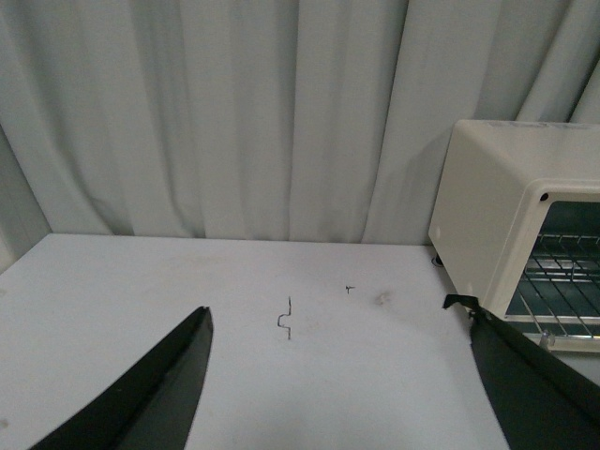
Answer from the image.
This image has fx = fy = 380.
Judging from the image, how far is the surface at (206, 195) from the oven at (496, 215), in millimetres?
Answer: 369 mm
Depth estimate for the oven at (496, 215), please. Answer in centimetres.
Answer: 35.9 cm
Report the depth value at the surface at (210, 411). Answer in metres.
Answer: 0.340 m
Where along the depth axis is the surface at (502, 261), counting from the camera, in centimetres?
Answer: 34.6 cm
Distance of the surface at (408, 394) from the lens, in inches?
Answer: 14.3 in
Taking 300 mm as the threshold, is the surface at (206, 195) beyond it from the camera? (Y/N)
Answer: Y
